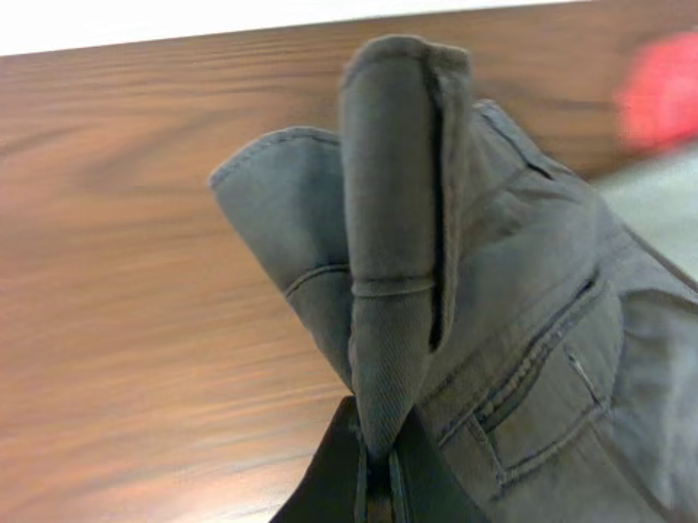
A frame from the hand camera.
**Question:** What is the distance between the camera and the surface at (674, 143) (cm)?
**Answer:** About 32.3 centimeters

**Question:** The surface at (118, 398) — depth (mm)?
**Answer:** About 297 millimeters

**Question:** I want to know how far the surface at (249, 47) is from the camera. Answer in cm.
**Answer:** About 34.3 centimeters

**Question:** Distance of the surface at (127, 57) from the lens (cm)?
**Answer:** About 34.0 centimeters

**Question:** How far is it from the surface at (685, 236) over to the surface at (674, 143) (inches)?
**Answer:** About 2.7 inches

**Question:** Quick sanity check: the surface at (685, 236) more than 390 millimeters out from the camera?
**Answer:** No

